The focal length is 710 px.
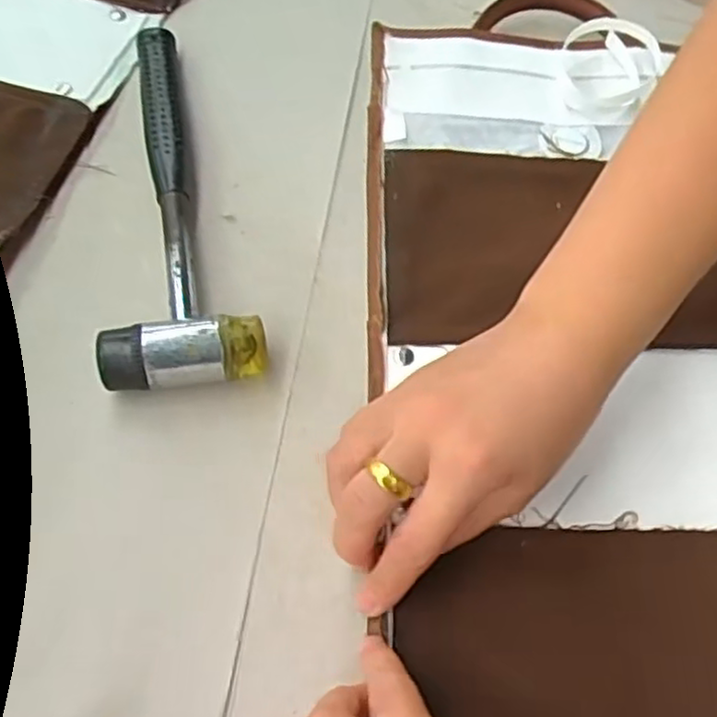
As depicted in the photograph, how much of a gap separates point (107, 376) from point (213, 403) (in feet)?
0.151

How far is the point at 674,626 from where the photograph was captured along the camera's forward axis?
10.99 inches

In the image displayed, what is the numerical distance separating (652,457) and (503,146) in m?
0.192

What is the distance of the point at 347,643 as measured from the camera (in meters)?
0.271

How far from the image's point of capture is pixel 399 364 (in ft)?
1.090

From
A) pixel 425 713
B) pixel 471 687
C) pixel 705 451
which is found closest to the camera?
pixel 425 713

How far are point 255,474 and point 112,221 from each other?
6.06 inches

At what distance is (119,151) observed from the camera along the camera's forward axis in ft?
1.243

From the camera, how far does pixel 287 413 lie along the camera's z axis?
0.319 m

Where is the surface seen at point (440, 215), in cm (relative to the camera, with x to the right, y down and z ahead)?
(4.3, -7.5, 37.4)

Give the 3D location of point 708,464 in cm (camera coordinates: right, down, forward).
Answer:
(15.5, 4.7, 31.5)

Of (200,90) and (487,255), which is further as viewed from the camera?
(200,90)

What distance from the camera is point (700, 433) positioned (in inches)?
12.69

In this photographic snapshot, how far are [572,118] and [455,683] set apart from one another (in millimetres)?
312

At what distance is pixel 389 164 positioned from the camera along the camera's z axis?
389 mm

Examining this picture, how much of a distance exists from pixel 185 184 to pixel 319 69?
13.8 centimetres

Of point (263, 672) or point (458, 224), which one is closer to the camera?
point (263, 672)

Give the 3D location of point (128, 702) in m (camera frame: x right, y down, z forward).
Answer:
(-0.083, 0.124, 0.256)

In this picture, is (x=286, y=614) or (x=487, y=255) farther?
(x=487, y=255)

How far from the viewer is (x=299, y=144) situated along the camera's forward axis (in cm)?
41.1

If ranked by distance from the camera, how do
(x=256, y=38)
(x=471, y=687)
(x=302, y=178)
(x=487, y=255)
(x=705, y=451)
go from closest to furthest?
1. (x=471, y=687)
2. (x=705, y=451)
3. (x=487, y=255)
4. (x=302, y=178)
5. (x=256, y=38)

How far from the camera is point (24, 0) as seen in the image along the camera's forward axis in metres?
0.442

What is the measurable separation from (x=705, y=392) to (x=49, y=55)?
1.421 feet
